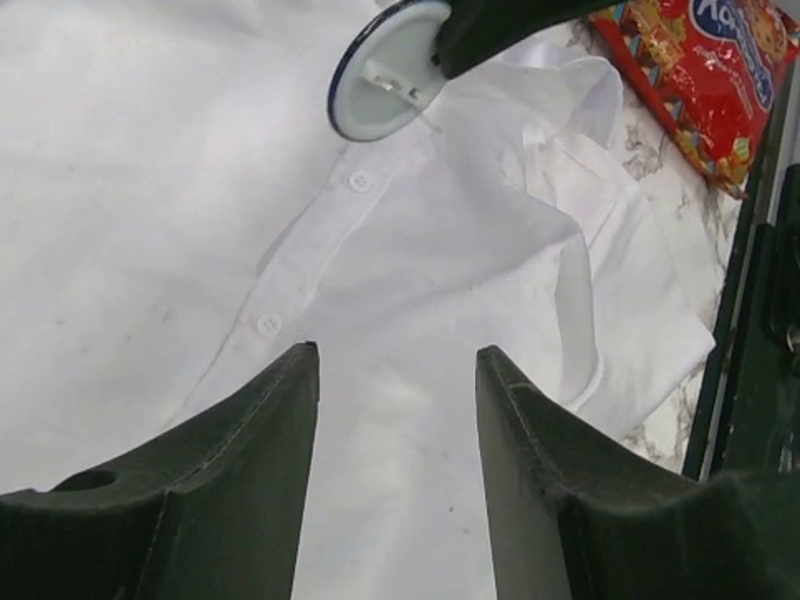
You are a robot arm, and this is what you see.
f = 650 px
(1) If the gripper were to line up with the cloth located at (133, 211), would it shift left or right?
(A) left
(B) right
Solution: (A) left
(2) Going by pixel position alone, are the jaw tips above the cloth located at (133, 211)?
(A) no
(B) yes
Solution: (A) no
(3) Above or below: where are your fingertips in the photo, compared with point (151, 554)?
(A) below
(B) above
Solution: (B) above
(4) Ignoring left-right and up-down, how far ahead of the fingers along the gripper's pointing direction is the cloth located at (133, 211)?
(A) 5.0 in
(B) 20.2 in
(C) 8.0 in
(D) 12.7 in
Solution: (A) 5.0 in
